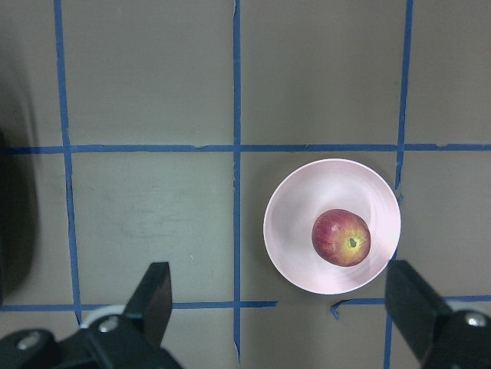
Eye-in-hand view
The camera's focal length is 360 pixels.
Input: Should a rope on the bowl at pixel (324, 184) be pulled rightwards to centre it in the frame?
Output: no
Input: For the sentence 'the bowl at pixel (324, 184) is ___ than the apple at pixel (340, 232)', which word would give a correct statement, bigger or smaller?
Output: bigger
Input: Starting at the middle of the photo, does the path to the apple at pixel (340, 232) head towards or away from the right border?
Output: towards
Input: After a quarter turn to the left, which edge would the bowl at pixel (324, 184) be closer to, the top or bottom?
Output: top
